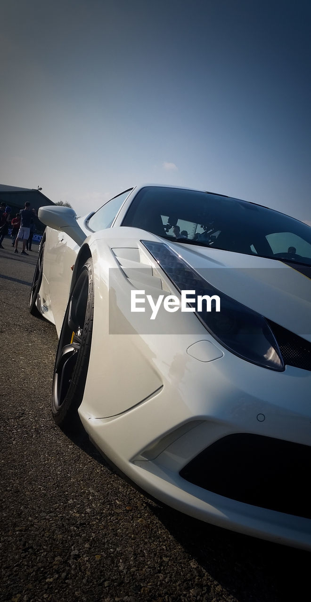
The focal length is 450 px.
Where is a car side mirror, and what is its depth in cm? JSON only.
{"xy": [62, 221], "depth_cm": 250.0}
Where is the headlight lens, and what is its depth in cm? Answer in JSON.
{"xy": [230, 315], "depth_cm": 137.8}
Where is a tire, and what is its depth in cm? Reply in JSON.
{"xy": [73, 352], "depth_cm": 191.6}
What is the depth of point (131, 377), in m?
1.364
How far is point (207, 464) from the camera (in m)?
1.249
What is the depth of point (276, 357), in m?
1.279
